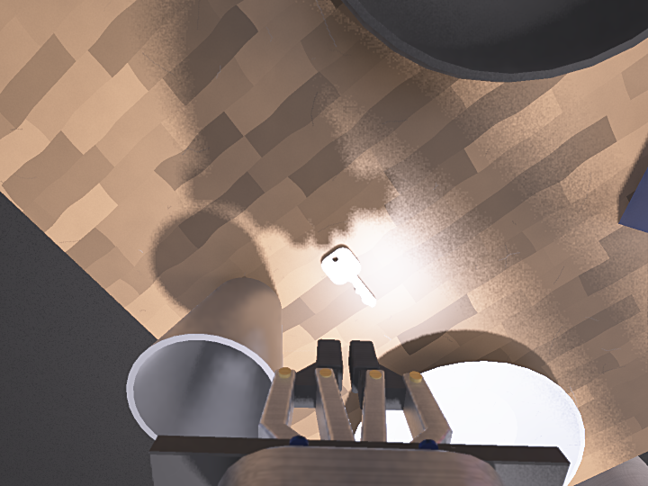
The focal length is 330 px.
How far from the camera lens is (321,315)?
0.228 meters

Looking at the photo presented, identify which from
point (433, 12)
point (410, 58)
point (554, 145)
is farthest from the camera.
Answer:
point (554, 145)

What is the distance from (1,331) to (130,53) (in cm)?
129.4

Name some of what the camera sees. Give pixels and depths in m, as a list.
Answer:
- cup [211,370]: 0.202 m
- plate [500,409]: 0.248 m
- key [346,272]: 0.214 m

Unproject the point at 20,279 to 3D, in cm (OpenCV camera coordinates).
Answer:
(-88.9, 10.7, 98.0)

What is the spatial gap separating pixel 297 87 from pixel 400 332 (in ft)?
0.556

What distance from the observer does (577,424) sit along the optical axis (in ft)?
0.749

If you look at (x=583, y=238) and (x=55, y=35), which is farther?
(x=583, y=238)

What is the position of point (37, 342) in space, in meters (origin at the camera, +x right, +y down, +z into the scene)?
(-0.896, 0.311, 1.048)

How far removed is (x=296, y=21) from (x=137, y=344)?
112.9 centimetres

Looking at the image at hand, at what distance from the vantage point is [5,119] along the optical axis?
0.623 feet

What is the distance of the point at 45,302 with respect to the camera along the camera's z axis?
3.294 feet

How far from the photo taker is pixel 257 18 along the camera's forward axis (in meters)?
0.174

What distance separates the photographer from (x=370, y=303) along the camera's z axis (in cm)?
22.2

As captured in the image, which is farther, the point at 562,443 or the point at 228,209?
the point at 562,443

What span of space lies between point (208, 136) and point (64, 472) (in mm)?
1626

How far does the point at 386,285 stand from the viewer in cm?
22.1

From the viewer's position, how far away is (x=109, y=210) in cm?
20.6
